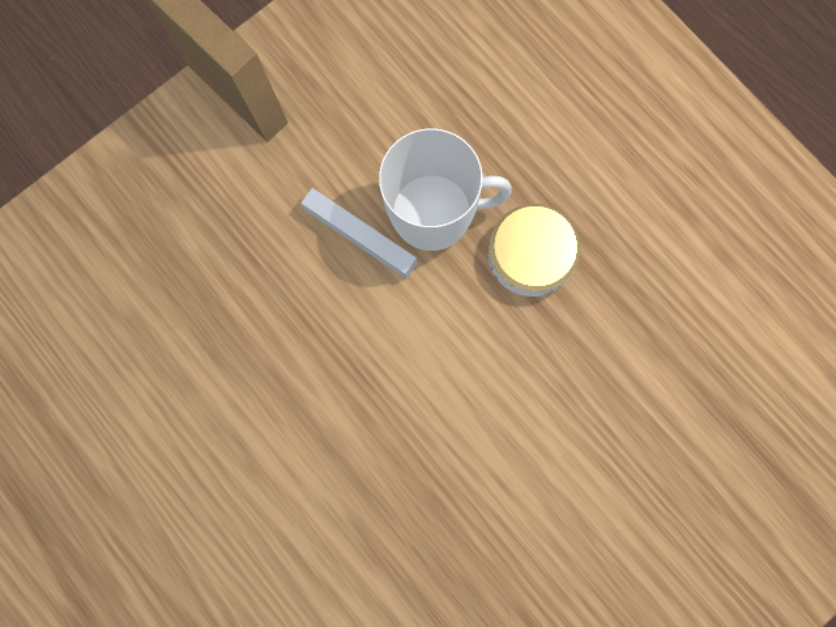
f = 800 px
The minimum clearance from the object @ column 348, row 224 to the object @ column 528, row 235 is 2.7 inches.
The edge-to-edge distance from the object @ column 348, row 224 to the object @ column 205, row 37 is 3.0 inches.
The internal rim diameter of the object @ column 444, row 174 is 3.4 inches.
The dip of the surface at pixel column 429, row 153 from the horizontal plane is 87 degrees.
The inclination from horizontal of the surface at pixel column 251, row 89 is 90 degrees.
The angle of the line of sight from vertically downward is 10 degrees.
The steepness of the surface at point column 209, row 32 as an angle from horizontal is 0 degrees.
